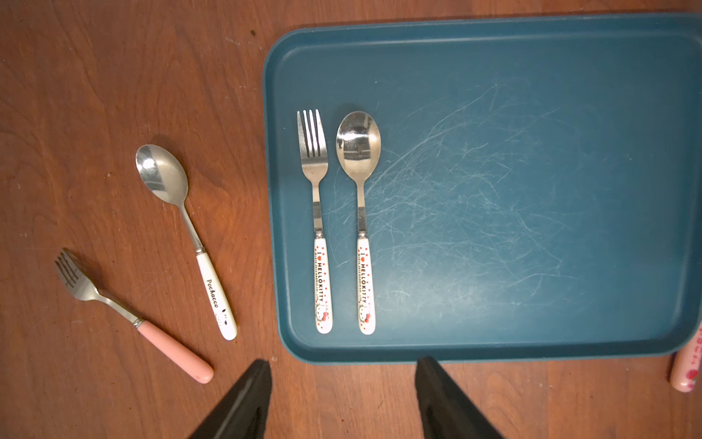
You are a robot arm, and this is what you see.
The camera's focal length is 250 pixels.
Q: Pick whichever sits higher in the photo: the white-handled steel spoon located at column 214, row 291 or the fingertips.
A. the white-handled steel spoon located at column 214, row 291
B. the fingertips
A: A. the white-handled steel spoon located at column 214, row 291
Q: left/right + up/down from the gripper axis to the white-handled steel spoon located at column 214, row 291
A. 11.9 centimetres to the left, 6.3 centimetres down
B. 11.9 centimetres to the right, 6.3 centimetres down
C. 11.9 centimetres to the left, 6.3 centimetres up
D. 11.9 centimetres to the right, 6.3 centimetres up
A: A. 11.9 centimetres to the left, 6.3 centimetres down
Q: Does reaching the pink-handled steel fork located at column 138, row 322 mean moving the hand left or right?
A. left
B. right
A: A. left
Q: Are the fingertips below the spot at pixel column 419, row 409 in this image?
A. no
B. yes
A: A. no
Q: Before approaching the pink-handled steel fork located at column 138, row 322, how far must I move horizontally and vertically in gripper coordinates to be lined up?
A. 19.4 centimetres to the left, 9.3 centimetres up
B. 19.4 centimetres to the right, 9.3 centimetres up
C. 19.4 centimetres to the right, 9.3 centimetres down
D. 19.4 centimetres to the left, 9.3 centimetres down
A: D. 19.4 centimetres to the left, 9.3 centimetres down
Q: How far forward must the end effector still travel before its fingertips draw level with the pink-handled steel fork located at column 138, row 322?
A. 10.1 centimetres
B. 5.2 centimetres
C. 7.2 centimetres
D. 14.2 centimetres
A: A. 10.1 centimetres
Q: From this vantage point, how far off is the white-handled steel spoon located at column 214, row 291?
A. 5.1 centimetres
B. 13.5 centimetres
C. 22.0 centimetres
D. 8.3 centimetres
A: C. 22.0 centimetres
